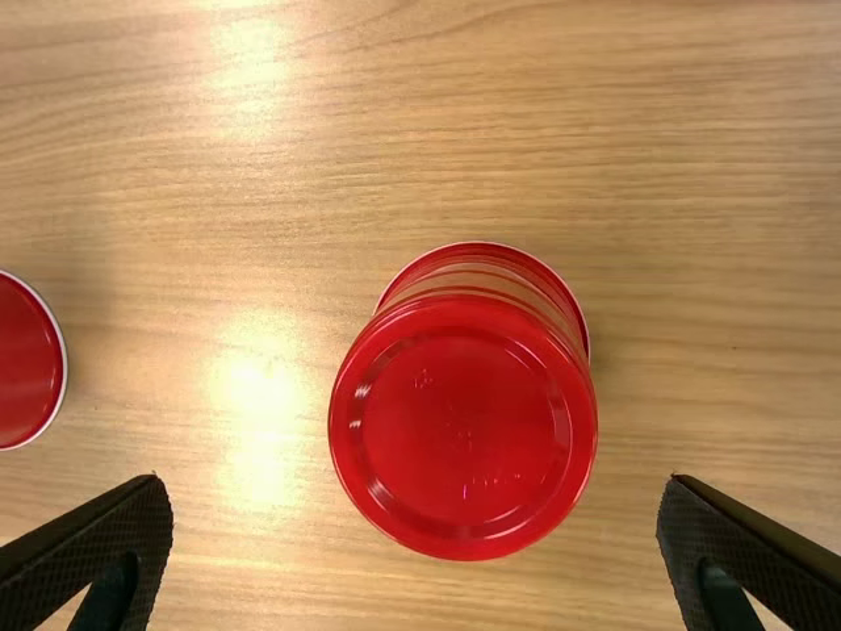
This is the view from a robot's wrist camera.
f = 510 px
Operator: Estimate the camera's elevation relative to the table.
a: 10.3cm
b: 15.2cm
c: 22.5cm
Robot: c
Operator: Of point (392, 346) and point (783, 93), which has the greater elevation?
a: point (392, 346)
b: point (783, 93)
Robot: a
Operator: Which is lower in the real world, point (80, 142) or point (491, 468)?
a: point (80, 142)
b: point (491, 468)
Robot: a
